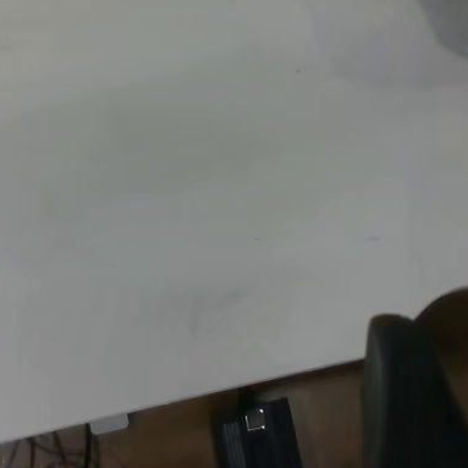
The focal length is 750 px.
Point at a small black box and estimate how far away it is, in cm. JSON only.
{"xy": [259, 441], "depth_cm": 108.0}
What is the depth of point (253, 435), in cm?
108.3
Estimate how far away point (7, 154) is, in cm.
43.6
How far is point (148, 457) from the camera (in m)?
1.116
